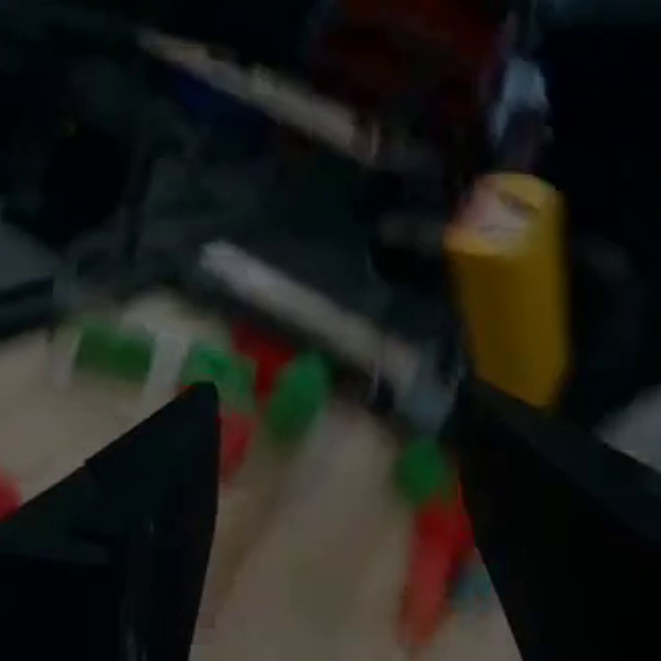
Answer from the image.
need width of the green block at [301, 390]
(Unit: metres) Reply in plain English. Probably around 0.047 meters.
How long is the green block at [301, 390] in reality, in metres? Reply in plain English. About 0.079 meters.
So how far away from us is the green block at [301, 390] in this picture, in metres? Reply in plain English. Roughly 0.545 meters from the viewpoint.
